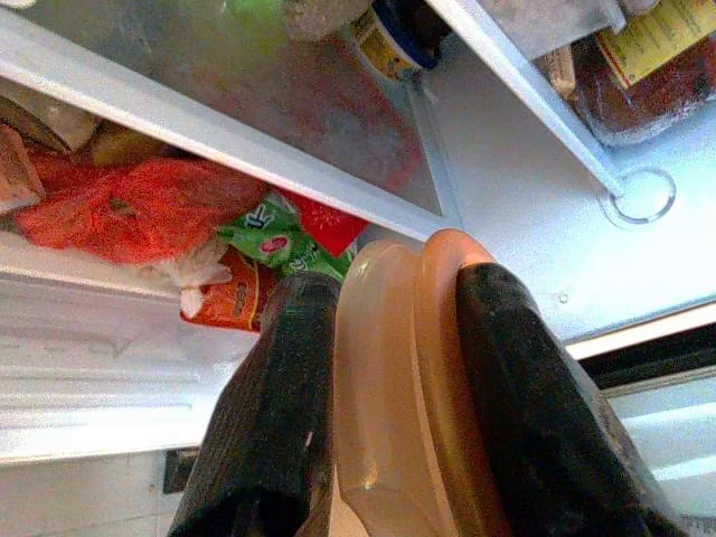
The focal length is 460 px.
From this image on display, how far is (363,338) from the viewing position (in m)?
0.077

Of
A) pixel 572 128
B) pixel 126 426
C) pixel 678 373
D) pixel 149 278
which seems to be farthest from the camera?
pixel 126 426

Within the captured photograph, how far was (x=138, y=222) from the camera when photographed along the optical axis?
0.366m

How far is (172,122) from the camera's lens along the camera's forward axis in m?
0.255

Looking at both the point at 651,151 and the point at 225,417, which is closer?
the point at 225,417

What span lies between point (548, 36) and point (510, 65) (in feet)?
0.098

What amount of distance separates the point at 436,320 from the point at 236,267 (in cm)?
41.2

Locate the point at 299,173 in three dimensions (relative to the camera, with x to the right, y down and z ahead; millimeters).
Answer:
(-45, -67, 325)

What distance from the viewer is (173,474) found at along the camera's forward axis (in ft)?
2.294

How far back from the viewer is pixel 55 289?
407 millimetres

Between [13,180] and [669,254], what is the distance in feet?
1.665

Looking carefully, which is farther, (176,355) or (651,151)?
(176,355)

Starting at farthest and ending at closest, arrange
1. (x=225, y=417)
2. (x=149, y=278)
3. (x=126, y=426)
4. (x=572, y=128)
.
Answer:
(x=126, y=426) → (x=149, y=278) → (x=572, y=128) → (x=225, y=417)

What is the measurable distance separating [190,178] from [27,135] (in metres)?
0.122

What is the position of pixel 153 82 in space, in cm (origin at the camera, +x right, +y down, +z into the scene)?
(-11.9, -10.5, 25.5)

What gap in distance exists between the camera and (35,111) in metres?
0.315

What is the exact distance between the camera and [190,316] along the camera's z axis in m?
0.435

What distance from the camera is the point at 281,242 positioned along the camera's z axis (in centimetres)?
44.1

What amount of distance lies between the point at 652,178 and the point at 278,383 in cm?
41.3

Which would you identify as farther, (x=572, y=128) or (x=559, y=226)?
(x=559, y=226)

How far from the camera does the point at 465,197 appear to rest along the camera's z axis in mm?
488

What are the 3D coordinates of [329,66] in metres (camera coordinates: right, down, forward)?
(-0.031, -0.192, 0.430)

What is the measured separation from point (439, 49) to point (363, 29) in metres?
0.094
